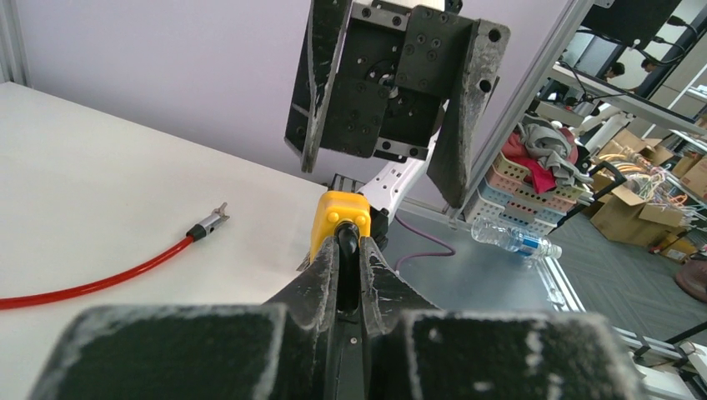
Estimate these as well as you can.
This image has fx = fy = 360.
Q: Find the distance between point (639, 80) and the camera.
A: That's 417.0 centimeters.
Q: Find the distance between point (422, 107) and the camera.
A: That's 24.1 centimeters.
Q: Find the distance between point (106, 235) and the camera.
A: That's 52.3 centimeters.
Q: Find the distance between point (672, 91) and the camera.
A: That's 415.1 centimeters.
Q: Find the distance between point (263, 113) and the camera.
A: That's 80.1 centimeters.
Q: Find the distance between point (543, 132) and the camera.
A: That's 78.1 centimeters.
